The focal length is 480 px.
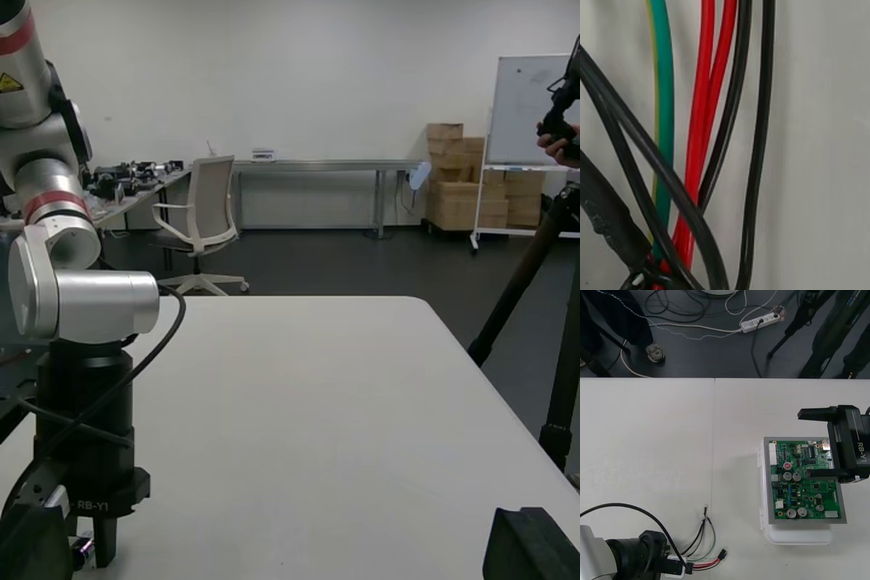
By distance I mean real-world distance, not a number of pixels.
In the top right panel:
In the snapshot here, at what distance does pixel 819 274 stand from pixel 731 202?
23 millimetres

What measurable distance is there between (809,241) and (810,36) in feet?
0.132

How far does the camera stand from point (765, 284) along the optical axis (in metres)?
0.097

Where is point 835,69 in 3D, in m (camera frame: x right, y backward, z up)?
(0.021, -0.095, 0.015)

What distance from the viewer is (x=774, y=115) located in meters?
0.095

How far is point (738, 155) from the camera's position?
9.6 cm

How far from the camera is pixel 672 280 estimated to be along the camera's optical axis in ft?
0.281

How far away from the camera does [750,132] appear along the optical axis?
95 mm

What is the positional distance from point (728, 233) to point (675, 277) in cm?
1.6

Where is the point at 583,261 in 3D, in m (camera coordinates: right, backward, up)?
(-0.029, -0.094, -0.024)

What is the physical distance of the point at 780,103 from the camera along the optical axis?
0.095 m

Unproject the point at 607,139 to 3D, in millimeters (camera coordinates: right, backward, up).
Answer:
(-24, -94, 1)

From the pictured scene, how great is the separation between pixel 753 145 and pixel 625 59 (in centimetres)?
3.1

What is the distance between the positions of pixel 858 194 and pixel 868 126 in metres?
0.014

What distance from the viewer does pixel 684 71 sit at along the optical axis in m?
0.096

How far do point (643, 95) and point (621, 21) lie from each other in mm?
15

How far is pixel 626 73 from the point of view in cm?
9.4

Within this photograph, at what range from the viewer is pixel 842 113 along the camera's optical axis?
0.315 feet
